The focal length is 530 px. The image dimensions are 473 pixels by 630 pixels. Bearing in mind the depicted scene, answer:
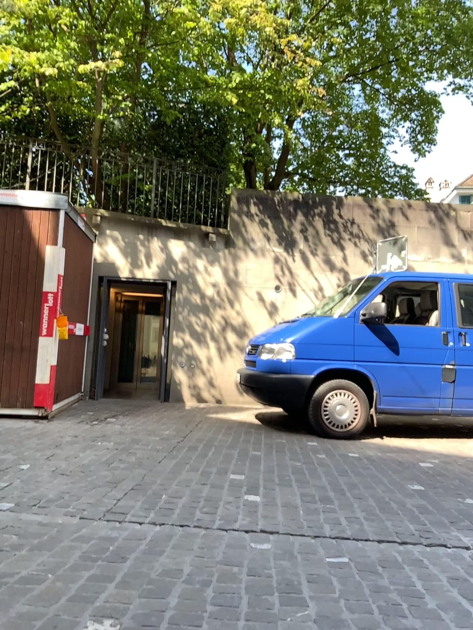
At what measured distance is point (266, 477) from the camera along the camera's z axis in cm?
364

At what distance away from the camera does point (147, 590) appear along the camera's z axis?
176 cm

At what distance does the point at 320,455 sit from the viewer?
4.41m

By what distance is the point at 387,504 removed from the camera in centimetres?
317

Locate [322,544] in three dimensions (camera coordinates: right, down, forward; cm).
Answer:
(39, 105, 240)

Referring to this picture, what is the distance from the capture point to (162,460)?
13.1ft

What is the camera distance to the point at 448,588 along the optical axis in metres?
1.94

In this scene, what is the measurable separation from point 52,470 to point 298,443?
7.41 feet

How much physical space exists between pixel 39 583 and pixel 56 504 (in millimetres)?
1037

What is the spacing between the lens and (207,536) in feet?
7.90

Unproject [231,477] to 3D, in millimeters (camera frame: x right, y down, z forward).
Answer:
(-40, 1118, 3592)

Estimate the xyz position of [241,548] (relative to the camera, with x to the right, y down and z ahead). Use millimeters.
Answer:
(17, 1005, 2250)

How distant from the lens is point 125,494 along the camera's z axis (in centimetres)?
305

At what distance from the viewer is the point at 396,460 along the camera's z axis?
4367 mm
